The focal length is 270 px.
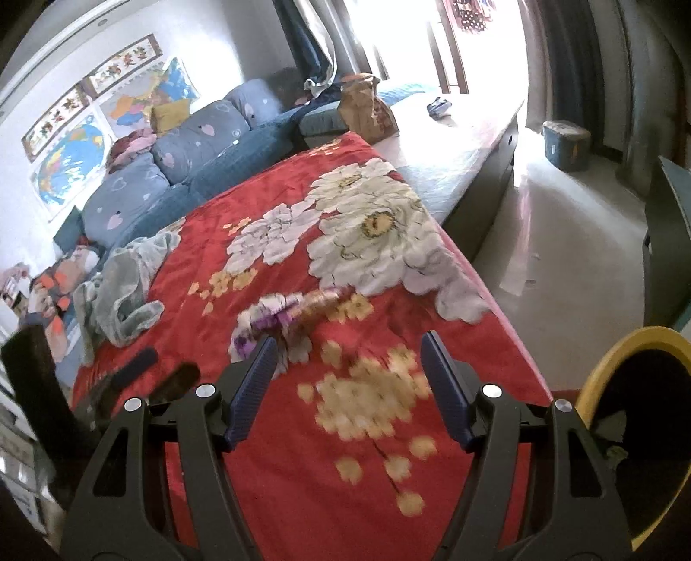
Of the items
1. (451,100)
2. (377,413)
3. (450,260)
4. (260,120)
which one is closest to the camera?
(377,413)

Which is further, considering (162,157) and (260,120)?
(260,120)

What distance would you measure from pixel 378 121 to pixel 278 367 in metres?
0.927

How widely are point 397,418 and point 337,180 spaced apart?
1.222ft

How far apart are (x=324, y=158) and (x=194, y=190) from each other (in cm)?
158.2

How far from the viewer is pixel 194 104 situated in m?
2.052

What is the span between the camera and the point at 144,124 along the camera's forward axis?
1.761 meters

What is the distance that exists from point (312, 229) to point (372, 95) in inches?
29.98

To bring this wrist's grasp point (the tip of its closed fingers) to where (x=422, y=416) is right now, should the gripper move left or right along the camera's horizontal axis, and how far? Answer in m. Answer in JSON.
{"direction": "right", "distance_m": 0.051}

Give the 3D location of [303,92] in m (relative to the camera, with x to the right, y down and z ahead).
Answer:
(-0.438, -1.918, 2.296)

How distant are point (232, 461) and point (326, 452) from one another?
0.089 m

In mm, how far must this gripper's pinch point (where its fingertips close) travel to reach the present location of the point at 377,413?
77

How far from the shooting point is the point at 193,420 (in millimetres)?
58

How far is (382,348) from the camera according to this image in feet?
0.676

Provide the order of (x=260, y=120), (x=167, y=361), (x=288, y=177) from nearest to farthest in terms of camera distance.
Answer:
(x=167, y=361), (x=288, y=177), (x=260, y=120)

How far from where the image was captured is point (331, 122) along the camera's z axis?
1.595m

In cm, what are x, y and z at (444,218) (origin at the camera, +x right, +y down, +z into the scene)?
(20.4, -11.7, 51.8)

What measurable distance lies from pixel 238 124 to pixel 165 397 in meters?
2.777

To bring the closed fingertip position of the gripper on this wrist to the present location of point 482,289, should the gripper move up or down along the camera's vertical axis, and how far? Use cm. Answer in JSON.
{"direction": "up", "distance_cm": 2.4}

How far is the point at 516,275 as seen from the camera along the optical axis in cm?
83.0

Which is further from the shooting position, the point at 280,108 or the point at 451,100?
the point at 280,108

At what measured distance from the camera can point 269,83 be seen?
2.331 m

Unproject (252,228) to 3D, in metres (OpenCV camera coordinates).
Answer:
(-0.154, -0.076, 0.420)

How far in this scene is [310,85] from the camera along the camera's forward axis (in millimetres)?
2049

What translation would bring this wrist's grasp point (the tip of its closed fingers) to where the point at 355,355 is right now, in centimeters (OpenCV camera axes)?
(0.7, 2.7, 7.3)

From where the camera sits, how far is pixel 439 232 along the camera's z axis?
26.3cm

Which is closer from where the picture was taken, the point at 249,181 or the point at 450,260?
the point at 450,260
